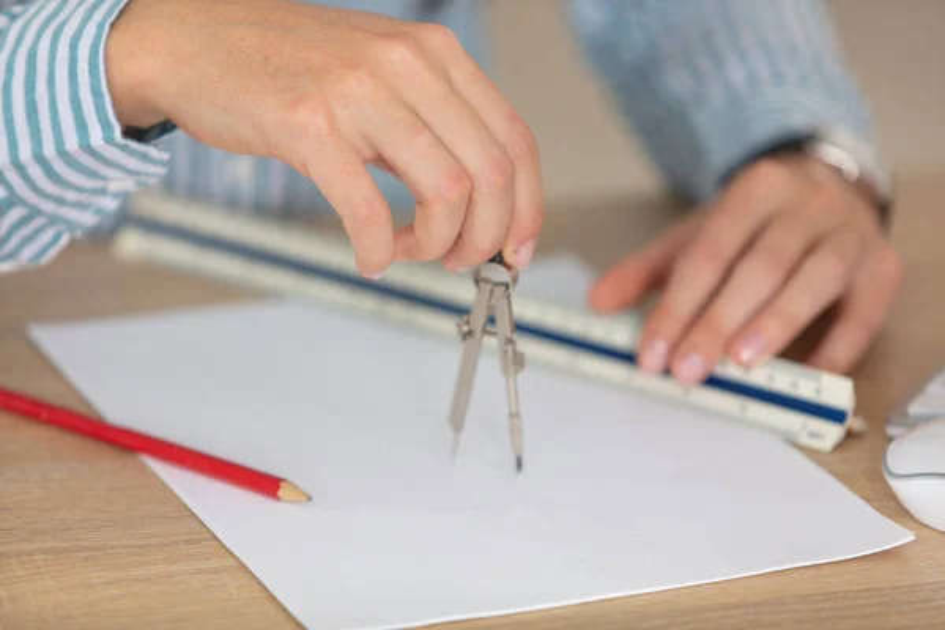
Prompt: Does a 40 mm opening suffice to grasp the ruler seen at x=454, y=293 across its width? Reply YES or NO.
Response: YES

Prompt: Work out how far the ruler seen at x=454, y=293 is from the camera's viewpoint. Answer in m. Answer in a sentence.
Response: Looking through the camera, the ruler seen at x=454, y=293 is about 0.774 m away.

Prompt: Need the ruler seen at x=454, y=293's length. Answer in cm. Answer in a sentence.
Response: The maximum extent of the ruler seen at x=454, y=293 is roughly 32.2 cm.

